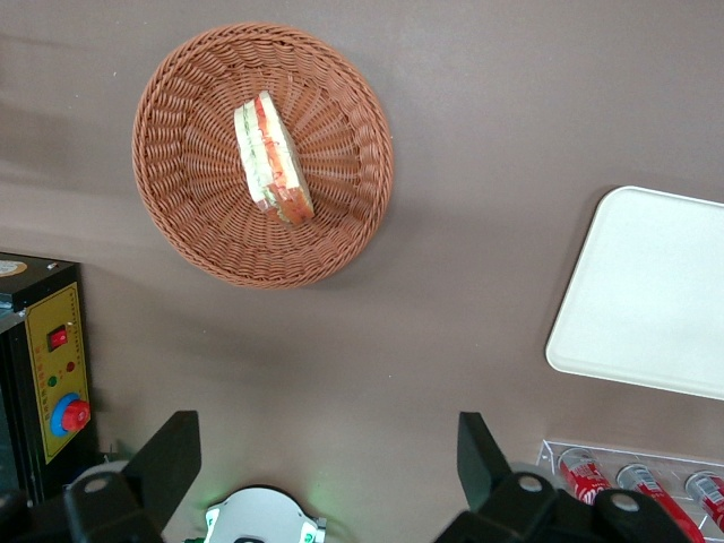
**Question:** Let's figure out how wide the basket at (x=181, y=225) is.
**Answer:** Approx. 29.3 centimetres

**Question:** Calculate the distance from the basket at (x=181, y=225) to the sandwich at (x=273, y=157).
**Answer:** Approx. 17.0 centimetres

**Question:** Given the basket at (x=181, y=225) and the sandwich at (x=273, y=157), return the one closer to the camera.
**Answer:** The sandwich

